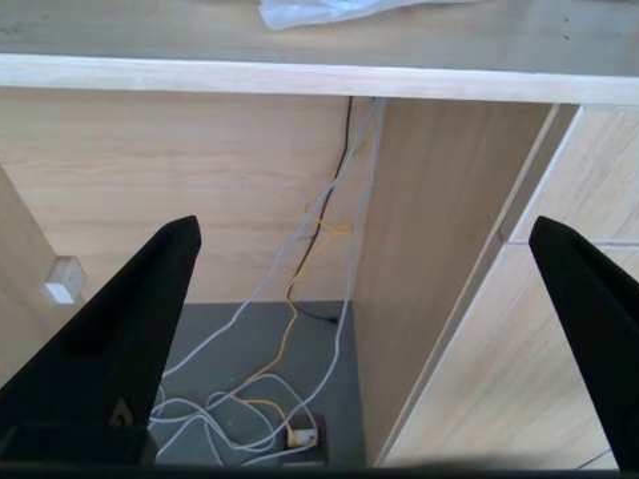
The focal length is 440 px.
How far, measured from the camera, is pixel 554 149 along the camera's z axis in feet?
0.965

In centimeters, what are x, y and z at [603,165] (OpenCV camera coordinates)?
(20.8, -5.4, 31.0)

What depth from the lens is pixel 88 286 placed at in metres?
1.145

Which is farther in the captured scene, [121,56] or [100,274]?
[100,274]

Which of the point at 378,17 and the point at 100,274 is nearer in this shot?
the point at 378,17

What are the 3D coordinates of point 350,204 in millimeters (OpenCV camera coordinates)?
(67, -73, 940)

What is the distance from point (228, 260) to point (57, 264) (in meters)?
0.388

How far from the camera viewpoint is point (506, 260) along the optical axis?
0.365 metres

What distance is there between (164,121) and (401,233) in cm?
47.5

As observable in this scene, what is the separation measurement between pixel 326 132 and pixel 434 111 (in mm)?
336

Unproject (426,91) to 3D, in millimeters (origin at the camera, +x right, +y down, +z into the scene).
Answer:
(63, -86, 253)

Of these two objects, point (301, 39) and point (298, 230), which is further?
point (298, 230)

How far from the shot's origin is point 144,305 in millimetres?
94

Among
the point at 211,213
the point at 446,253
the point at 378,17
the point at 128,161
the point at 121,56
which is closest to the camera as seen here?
the point at 121,56

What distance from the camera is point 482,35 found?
0.255 meters

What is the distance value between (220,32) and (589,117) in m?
0.235

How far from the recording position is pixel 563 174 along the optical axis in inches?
12.42

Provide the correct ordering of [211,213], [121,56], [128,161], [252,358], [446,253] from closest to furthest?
[121,56], [446,253], [128,161], [211,213], [252,358]

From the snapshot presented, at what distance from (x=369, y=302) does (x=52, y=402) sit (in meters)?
0.876

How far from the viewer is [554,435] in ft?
2.369

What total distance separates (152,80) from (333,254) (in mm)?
846

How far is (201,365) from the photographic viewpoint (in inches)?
43.22

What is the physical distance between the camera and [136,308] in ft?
0.305
